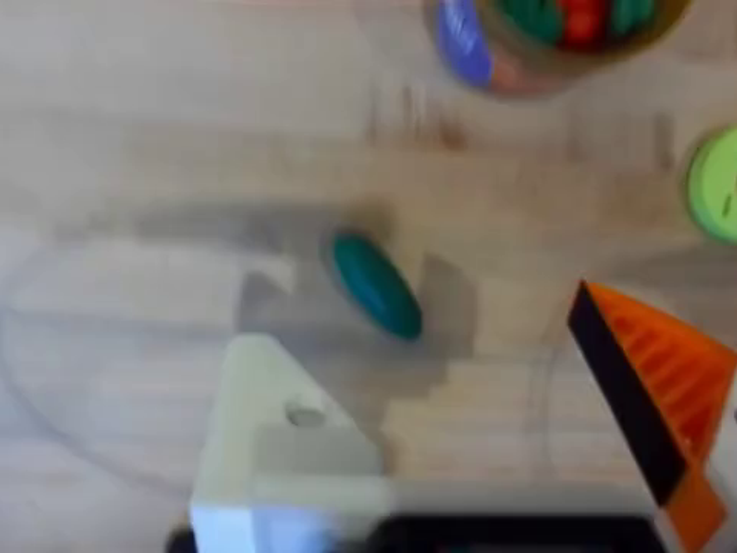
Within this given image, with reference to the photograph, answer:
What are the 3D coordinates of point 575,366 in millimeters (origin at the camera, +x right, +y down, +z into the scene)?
(155, 68, 429)

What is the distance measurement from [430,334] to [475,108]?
165 millimetres

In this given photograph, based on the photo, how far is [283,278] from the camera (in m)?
0.384

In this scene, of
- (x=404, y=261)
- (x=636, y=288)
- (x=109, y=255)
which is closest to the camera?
(x=109, y=255)

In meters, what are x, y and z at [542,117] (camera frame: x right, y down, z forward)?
(0.127, -0.116, 0.417)

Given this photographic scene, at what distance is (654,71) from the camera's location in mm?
434

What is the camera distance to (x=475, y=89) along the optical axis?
16.05 inches

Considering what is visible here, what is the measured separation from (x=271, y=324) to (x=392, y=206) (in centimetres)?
11.9

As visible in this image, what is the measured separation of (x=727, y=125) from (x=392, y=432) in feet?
1.136

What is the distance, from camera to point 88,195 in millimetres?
357

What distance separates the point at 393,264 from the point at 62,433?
0.824 ft

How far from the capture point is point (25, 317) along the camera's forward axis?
352 millimetres

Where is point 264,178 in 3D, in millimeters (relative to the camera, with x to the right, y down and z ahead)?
(-71, -67, 380)

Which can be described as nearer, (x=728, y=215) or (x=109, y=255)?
(x=109, y=255)

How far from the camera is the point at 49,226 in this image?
1.159 feet

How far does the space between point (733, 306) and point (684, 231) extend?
7.3 cm

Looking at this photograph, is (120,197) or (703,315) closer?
(120,197)

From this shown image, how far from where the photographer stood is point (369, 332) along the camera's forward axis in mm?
397

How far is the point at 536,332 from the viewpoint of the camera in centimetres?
42.2

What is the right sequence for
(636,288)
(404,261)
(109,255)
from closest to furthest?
(109,255) → (404,261) → (636,288)

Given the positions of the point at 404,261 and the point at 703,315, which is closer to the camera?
the point at 404,261

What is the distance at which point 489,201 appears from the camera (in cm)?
41.1

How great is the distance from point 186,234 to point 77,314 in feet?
0.289
